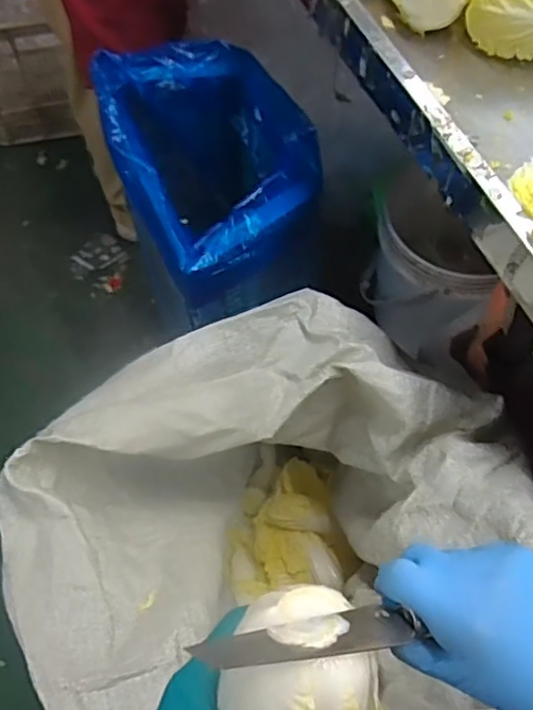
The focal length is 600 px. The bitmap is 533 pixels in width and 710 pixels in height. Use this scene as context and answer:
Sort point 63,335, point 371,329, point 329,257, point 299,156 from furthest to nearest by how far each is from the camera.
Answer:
1. point 63,335
2. point 329,257
3. point 299,156
4. point 371,329

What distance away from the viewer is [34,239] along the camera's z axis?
62.41 inches

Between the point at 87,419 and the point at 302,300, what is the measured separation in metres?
0.276

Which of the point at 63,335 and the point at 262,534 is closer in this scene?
the point at 262,534

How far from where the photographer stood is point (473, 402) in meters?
0.631

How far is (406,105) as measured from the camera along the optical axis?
0.547 meters

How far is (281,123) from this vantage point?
0.914m

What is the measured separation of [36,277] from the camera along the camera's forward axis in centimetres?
154.4

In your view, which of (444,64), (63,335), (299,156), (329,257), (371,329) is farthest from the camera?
(63,335)

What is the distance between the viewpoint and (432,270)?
2.887 ft

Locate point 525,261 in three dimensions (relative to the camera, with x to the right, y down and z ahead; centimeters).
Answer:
(19.9, -7.1, 45.8)

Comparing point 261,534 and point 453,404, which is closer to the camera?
point 453,404

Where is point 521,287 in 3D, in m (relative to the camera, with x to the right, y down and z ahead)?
(0.204, -0.053, 0.472)

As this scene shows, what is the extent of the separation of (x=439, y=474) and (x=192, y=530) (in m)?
0.275

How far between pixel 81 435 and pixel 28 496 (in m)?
0.075

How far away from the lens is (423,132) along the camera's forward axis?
539mm

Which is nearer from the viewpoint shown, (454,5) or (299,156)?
(454,5)

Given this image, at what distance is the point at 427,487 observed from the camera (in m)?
0.572

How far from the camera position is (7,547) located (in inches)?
22.66

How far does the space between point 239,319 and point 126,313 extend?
874 millimetres

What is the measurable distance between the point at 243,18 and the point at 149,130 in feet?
1.441

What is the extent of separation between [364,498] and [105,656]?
40.4cm

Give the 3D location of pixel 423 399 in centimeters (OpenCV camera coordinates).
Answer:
(16.8, 4.9, 63.3)
